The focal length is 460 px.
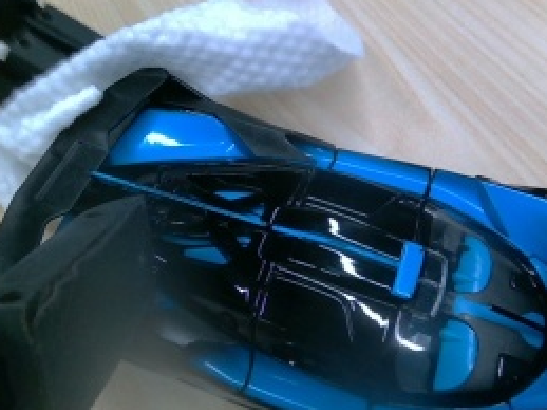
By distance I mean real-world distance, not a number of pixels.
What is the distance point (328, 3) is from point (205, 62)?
78 millimetres

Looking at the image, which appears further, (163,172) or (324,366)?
(163,172)

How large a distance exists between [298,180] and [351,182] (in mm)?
12

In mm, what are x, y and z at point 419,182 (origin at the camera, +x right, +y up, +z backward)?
(35, 5, -107)

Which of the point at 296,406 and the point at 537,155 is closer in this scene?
the point at 296,406

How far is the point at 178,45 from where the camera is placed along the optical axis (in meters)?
0.120

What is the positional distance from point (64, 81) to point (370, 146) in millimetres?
87

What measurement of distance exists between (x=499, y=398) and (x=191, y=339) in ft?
0.202

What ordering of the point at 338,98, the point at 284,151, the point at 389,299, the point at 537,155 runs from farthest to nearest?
1. the point at 338,98
2. the point at 537,155
3. the point at 284,151
4. the point at 389,299

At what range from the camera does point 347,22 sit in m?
0.170

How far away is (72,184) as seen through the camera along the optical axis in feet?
0.373

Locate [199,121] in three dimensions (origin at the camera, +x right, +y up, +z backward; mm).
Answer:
(-19, 21, -119)

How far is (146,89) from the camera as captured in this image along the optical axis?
4.77 inches

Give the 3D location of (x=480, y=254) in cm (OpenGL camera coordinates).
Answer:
(4.5, -1.1, -9.7)

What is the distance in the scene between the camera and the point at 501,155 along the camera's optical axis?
0.134 meters

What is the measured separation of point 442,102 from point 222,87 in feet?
0.236

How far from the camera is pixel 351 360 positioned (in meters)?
0.087

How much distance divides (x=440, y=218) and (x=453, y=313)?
2.0 centimetres

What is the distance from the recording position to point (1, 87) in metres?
0.123

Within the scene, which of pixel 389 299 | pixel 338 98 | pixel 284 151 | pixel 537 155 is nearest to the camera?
pixel 389 299

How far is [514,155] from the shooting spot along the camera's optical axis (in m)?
0.134

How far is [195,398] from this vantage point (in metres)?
0.116

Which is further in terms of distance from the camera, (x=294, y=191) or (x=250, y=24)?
(x=250, y=24)
